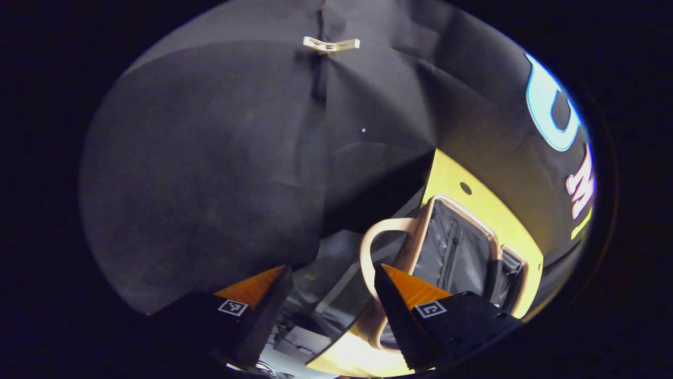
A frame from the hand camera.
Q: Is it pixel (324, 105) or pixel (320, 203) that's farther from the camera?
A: pixel (320, 203)
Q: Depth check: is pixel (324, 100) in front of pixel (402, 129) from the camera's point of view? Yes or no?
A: yes
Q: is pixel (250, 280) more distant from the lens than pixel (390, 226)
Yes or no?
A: no
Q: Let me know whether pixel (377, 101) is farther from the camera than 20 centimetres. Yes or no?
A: yes
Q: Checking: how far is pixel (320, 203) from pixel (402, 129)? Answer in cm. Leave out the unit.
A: 33.5
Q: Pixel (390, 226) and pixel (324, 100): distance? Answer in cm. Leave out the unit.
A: 28.5
